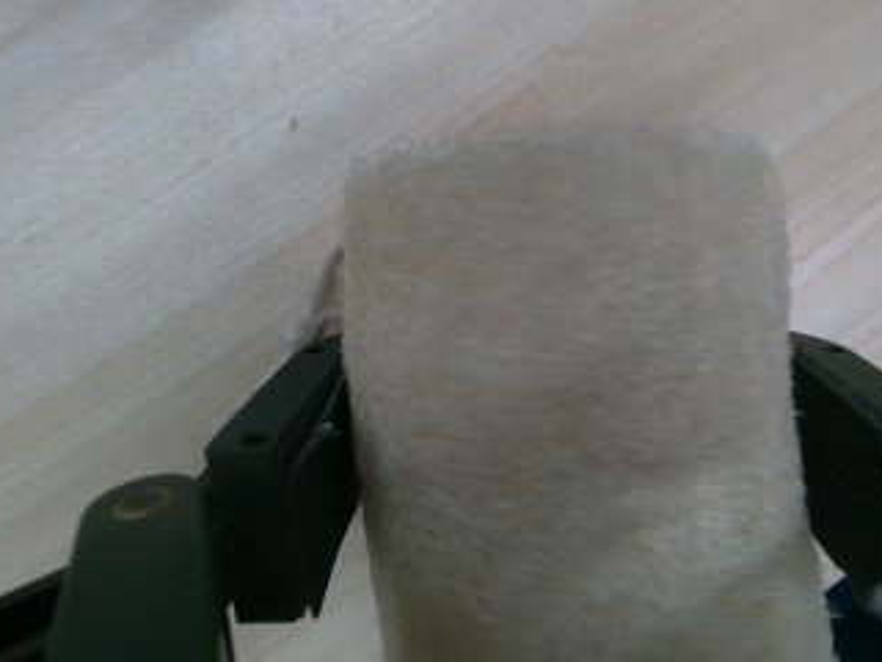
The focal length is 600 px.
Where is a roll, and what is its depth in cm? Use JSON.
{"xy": [566, 401], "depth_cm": 6.7}
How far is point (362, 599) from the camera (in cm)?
12.8
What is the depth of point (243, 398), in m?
0.111
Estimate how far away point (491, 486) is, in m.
0.068
